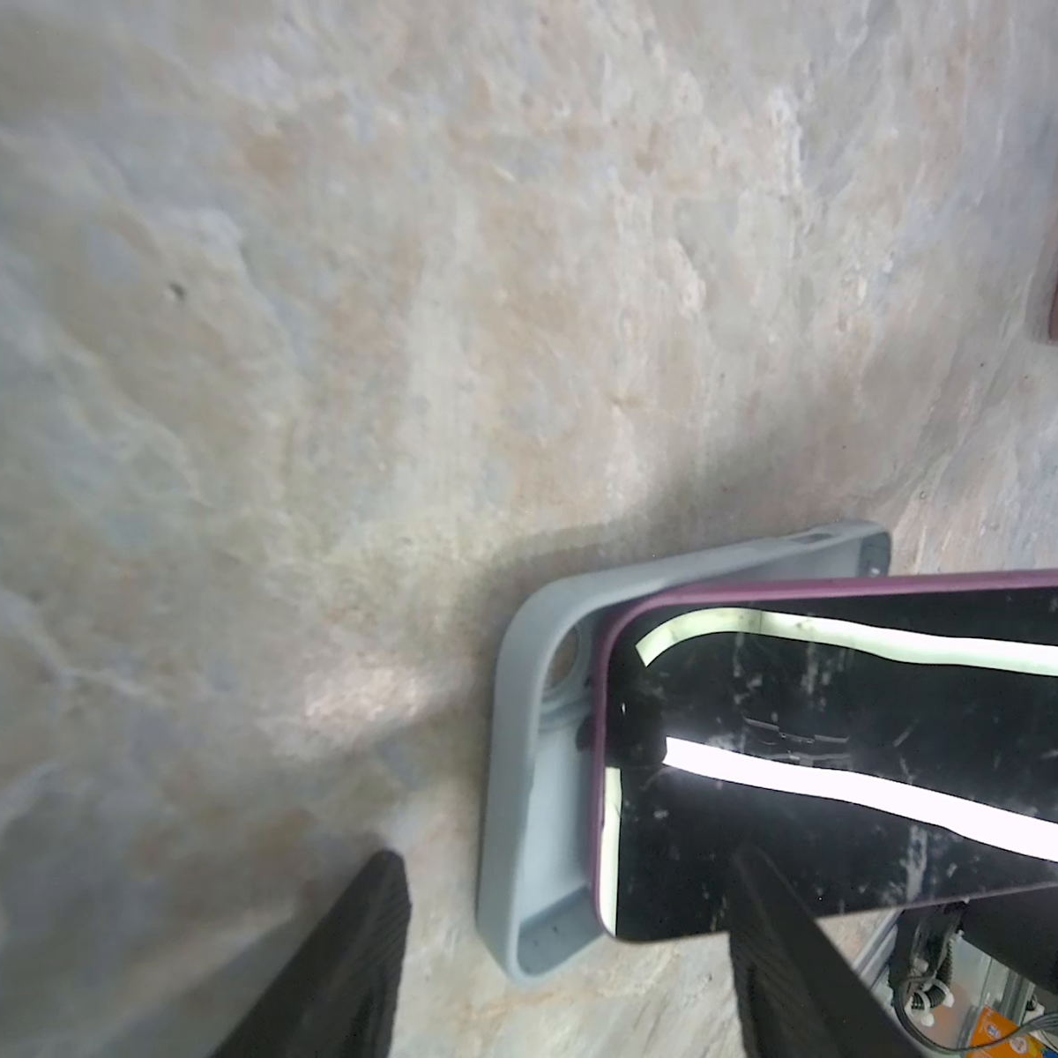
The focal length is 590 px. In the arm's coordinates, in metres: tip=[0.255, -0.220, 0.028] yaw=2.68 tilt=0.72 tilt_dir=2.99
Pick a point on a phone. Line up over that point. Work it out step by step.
Phone: at (896, 729)
Spot straight below the gripper: (516, 840)
Gap right in the picture ≈ 0.073 m
Gap up in the picture ≈ 0.006 m
Picture right, in the arm's axes = (cos(yaw), sin(yaw)) = (cos(2.68), sin(2.68)) = (-0.895, 0.445)
Picture up, in the arm's axes = (-sin(yaw), cos(yaw)) = (-0.445, -0.895)
Move = gap right × picture right + gap up × picture up = 0.073 × (-0.895, 0.445) + 0.006 × (-0.445, -0.895) = (-0.068, 0.027) m
Target = tip + move = (0.255, -0.220) + (-0.068, 0.027) = (0.187, -0.193) m
Length of the move = √((-0.068)² + 0.027²) = 0.073 m
Lined up to begin with (within 0.02 m)? 0.073 ≥ 0.02, so no
